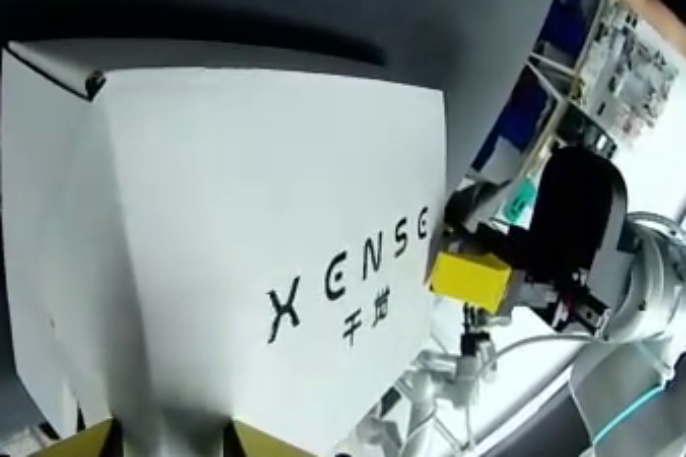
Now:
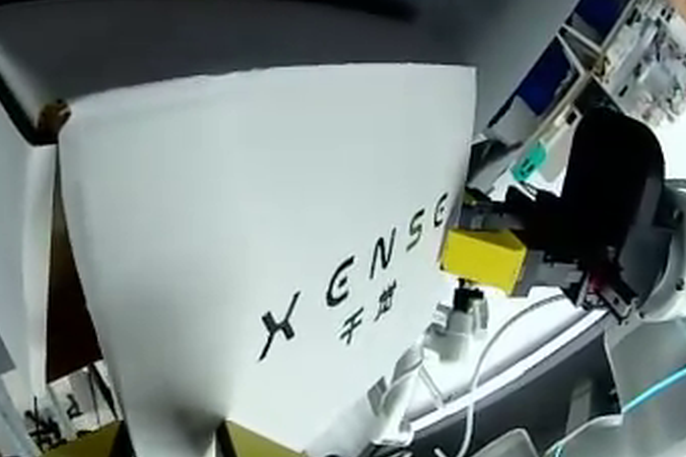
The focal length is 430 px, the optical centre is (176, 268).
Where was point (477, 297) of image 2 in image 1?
[483, 340]
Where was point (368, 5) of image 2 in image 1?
[345, 48]
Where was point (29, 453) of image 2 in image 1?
out of view
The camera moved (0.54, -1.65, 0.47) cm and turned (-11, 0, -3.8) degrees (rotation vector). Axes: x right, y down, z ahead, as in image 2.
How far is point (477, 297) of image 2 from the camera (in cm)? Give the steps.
Match in image 1: (483, 340)
Lens distortion: too large to triangulate
Depth by eye ≈ 121.2 cm
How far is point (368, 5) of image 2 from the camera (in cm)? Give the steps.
Match in image 1: (345, 48)
Lens distortion: too large to triangulate
Depth by eye ≈ 14.1 cm
